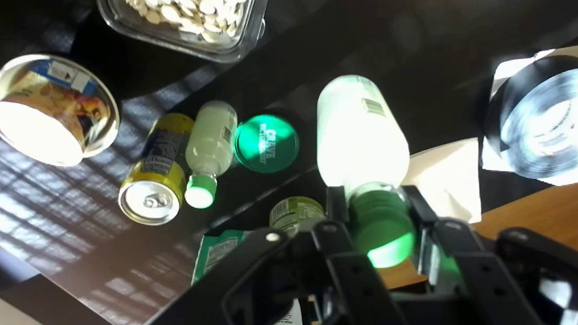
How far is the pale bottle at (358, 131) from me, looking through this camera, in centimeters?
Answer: 19.7 centimeters from the camera.
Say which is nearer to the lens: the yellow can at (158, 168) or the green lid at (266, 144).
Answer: The yellow can, it seems.
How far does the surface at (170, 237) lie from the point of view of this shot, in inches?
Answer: Around 23.3 inches.
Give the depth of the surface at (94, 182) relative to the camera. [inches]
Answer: About 20.8 inches from the camera.
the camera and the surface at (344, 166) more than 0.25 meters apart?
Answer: No.
